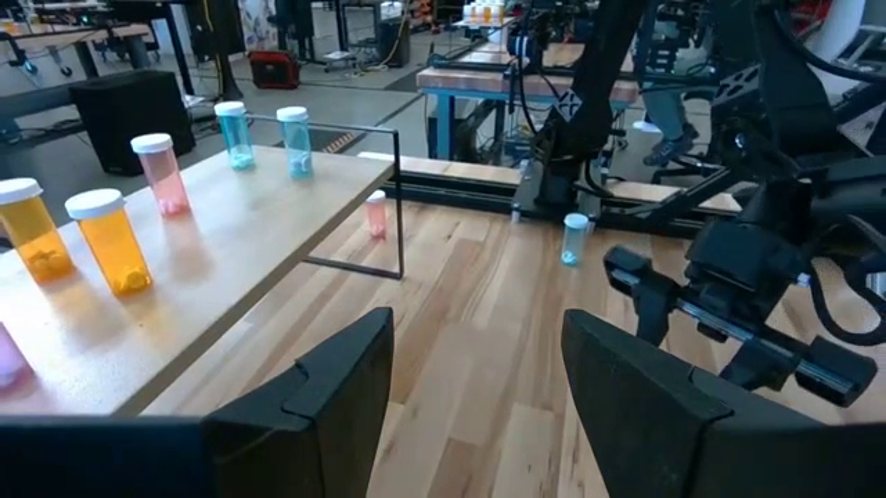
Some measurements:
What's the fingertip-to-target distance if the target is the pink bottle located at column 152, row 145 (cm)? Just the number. 33.6
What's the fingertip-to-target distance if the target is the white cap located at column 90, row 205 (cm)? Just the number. 25.0
